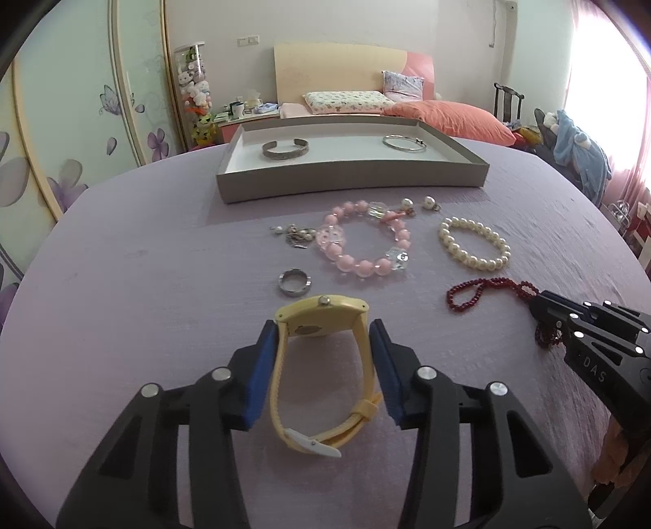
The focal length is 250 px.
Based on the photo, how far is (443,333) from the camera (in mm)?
142

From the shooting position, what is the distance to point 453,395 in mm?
63

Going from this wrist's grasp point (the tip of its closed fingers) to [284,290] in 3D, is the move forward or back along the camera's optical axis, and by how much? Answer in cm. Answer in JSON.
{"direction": "forward", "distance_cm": 3.3}

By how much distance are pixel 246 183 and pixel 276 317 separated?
0.523ft

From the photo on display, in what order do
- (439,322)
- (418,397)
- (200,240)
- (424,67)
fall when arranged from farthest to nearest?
1. (424,67)
2. (200,240)
3. (439,322)
4. (418,397)

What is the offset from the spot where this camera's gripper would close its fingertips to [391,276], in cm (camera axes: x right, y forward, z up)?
(4.8, 4.4, 2.7)

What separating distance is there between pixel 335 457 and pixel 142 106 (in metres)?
1.81

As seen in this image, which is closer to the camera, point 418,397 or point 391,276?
point 418,397

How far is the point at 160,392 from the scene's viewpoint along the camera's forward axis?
2.40 inches

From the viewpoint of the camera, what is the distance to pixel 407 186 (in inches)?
10.32

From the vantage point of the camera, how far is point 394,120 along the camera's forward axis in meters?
0.39

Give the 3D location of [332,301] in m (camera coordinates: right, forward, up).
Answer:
(0.004, 0.116, -0.017)

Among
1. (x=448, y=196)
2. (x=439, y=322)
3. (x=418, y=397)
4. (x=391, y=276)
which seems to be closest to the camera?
(x=418, y=397)

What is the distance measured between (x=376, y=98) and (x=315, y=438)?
6.811ft

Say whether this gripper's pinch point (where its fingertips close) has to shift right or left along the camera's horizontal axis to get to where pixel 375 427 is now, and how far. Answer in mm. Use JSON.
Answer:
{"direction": "right", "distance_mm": 26}

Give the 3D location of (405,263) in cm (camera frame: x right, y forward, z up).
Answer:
(6.0, 18.0, 0.2)

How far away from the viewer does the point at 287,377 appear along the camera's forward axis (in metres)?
0.13

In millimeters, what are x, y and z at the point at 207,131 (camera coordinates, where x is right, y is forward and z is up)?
(-931, 1623, 1069)

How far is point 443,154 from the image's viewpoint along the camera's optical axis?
13.40 inches

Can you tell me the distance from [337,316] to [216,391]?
0.07 m

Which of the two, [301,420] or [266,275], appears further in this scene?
[266,275]

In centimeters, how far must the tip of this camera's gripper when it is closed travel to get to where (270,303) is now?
4.7

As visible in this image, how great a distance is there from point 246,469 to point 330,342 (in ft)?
0.29

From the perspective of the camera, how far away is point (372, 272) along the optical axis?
0.17 m

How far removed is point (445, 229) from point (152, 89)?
1950 mm

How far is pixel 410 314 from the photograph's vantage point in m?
0.15
